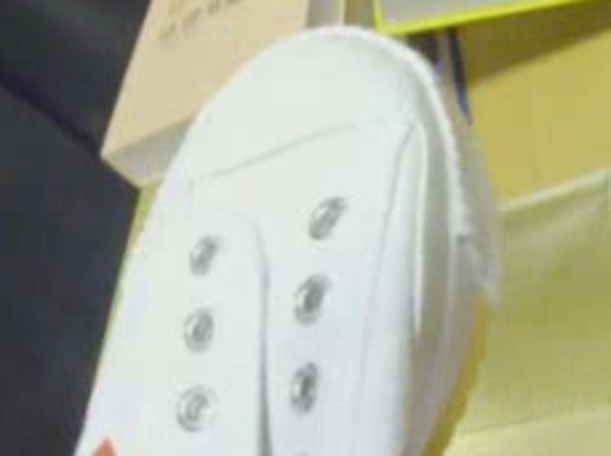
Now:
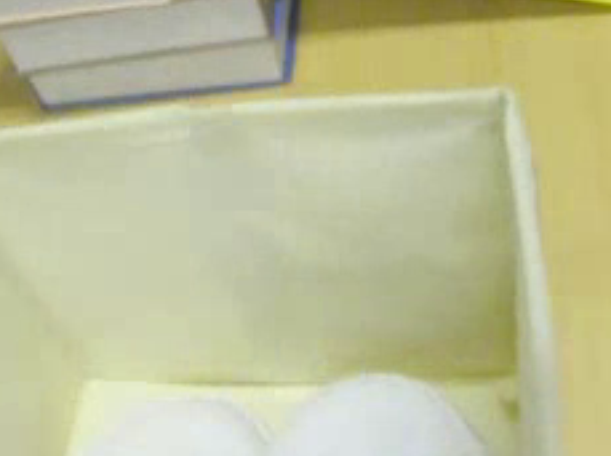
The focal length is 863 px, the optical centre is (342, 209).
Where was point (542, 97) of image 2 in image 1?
out of view
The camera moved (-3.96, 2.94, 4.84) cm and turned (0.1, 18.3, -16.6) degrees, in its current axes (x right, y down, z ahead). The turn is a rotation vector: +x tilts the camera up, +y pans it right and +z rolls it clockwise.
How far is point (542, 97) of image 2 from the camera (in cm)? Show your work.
Same point in image 1: out of view, so can't triangulate
Depth ≈ 47.9 cm
